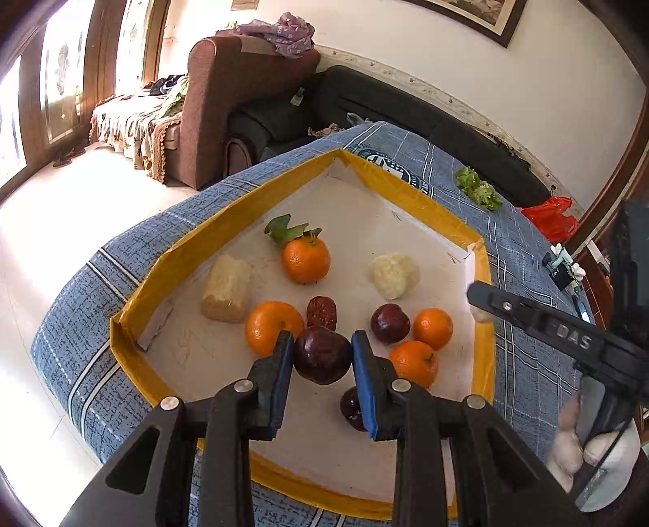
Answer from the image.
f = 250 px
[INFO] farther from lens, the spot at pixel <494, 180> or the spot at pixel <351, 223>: spot at pixel <494, 180>
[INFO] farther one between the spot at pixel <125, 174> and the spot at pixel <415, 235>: spot at pixel <125, 174>
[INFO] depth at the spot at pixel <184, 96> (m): 1.156
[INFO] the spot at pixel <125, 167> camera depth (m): 1.257
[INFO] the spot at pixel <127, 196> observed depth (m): 1.121
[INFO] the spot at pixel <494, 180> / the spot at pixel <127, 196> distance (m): 2.254
